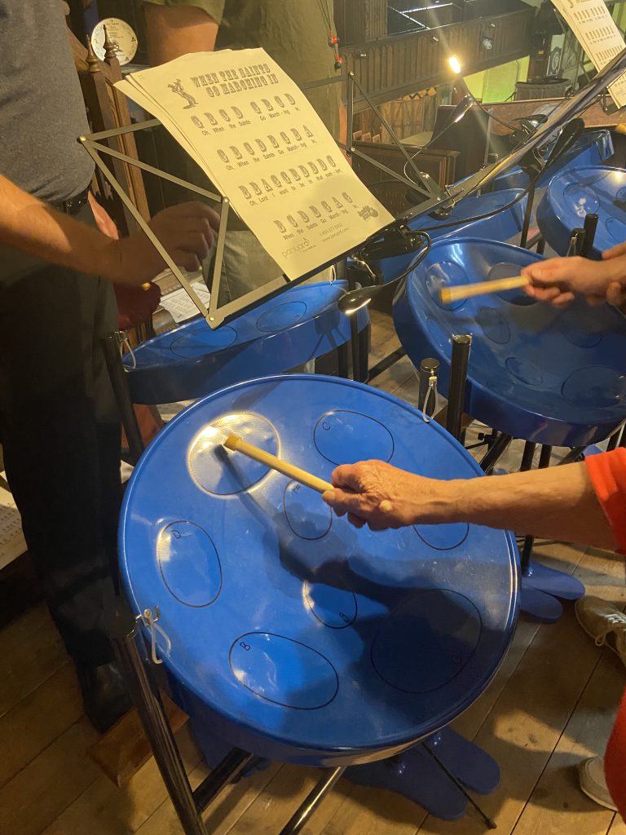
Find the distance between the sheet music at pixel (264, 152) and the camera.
About 111.8cm.
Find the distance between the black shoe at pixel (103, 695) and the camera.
About 163.2cm.
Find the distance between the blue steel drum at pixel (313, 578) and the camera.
About 119.3cm.
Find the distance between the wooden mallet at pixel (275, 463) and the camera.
About 120.2cm.
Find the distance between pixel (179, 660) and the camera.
About 104.1cm.
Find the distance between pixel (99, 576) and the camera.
About 155.3cm.
